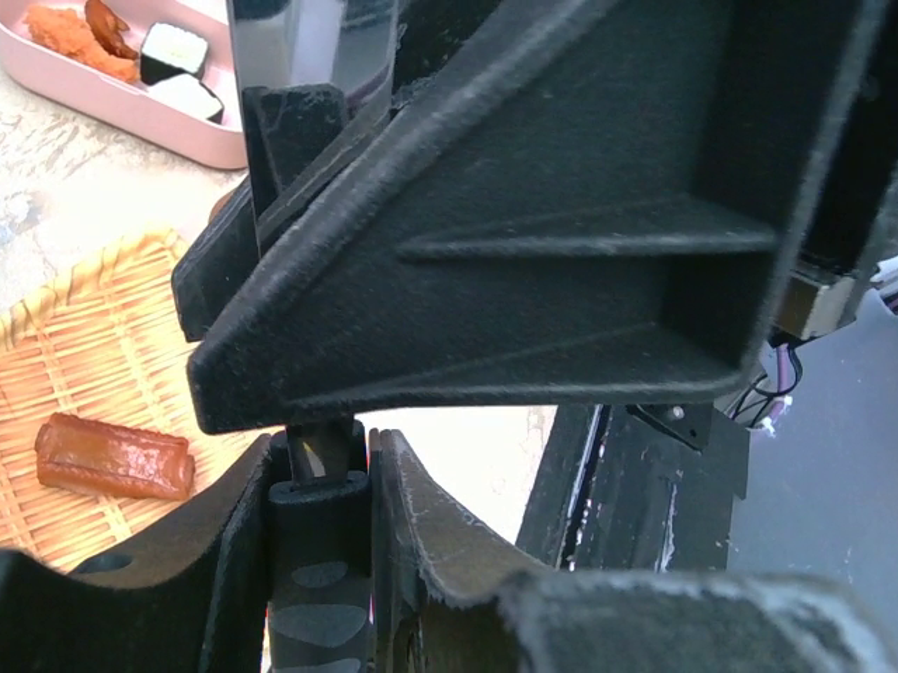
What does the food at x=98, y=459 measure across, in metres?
0.03 metres
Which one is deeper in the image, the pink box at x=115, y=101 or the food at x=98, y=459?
The pink box sits farther back.
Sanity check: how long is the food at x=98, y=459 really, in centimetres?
I make the food at x=98, y=459 about 7 centimetres.
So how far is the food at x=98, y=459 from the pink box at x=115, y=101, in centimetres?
Just about 23 centimetres.
